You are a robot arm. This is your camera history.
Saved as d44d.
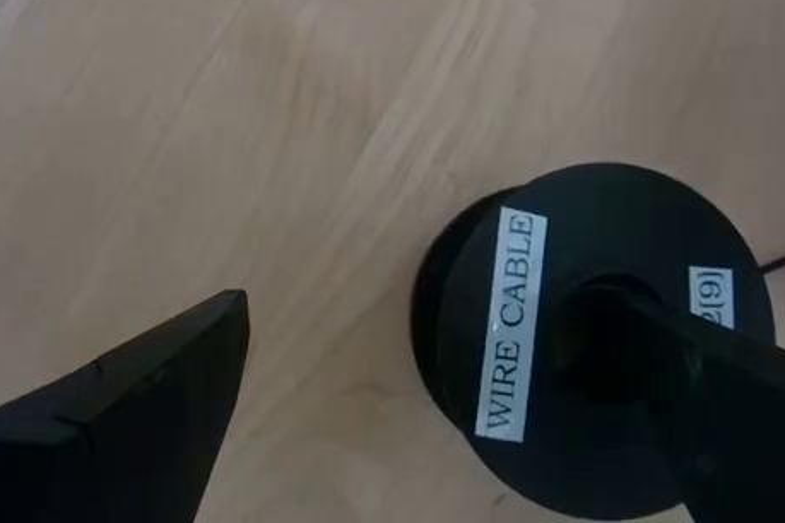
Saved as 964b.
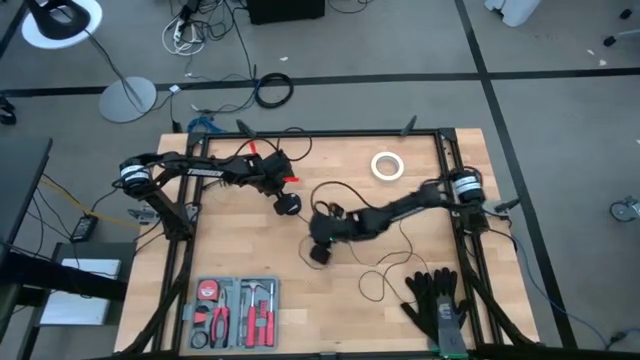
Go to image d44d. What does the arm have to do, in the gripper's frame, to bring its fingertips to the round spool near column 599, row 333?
right by 3.2 cm; down by 0.0 cm; back by 0.6 cm
